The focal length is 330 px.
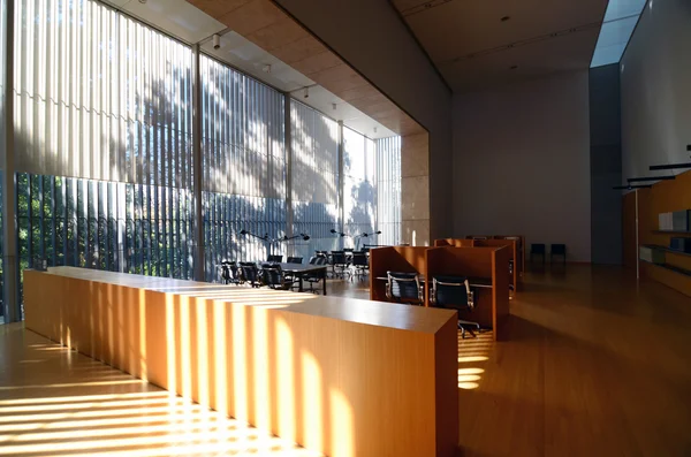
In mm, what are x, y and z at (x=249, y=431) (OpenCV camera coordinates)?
(-642, 1354, 2188)

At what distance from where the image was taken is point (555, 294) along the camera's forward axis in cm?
648

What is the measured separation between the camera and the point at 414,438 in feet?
5.36

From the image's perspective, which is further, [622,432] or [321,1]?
[321,1]

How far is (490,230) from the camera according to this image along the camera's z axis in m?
12.7

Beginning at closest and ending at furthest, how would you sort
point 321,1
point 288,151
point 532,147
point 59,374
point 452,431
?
point 452,431 < point 59,374 < point 321,1 < point 288,151 < point 532,147

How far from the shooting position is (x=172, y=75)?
7.20 meters

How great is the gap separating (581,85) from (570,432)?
1308 cm

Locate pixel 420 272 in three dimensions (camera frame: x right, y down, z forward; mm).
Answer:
(1160, 673, 5035)

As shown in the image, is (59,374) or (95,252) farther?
(95,252)

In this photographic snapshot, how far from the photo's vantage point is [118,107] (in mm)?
6227

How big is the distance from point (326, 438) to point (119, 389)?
2.04 m

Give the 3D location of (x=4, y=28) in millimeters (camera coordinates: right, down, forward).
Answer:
(-5025, -2949, 4820)

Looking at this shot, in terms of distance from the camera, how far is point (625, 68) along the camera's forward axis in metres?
10.2

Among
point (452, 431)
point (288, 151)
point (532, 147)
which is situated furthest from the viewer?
point (532, 147)

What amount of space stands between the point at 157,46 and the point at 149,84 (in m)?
0.90

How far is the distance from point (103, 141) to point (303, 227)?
6045 mm

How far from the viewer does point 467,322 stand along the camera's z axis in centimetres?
433

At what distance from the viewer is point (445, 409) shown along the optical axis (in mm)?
1719

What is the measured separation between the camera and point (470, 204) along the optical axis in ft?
42.8

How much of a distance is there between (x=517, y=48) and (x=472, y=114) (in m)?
3.54

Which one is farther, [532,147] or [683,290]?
[532,147]

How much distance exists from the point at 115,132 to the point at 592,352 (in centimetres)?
806
